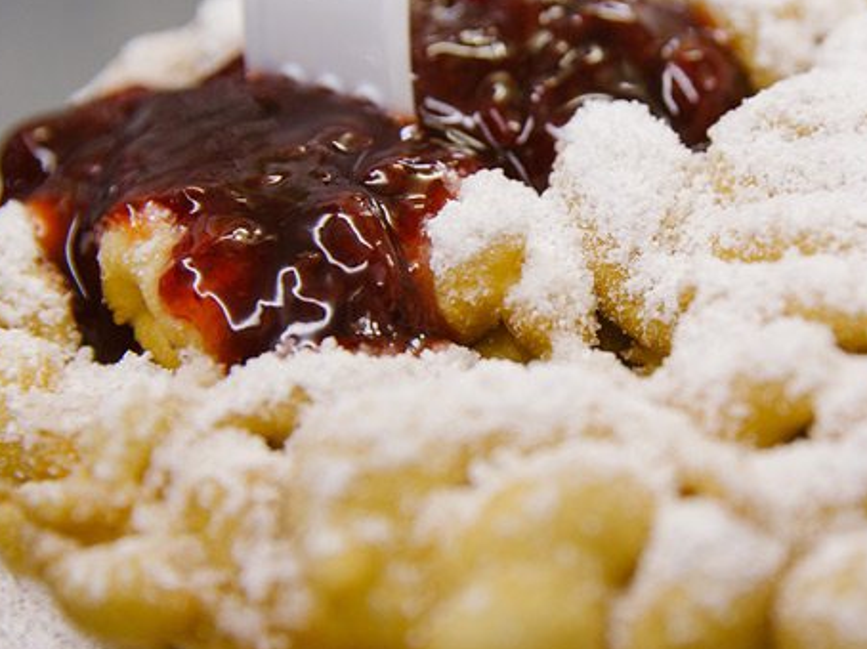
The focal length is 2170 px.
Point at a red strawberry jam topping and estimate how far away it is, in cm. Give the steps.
Location: (354, 167)
Edges: (62, 264), (709, 29)
Size in the image = √((709 − 62)² + (264 − 29)²) = 688 px
Actual size ≈ 8.0 cm
Distance from the camera = focal length × actual size / size in the image = 2170 × 8.0 / 688 = 25.2 cm
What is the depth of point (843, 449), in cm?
20.1
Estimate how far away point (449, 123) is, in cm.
25.9
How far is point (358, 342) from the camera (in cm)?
22.7
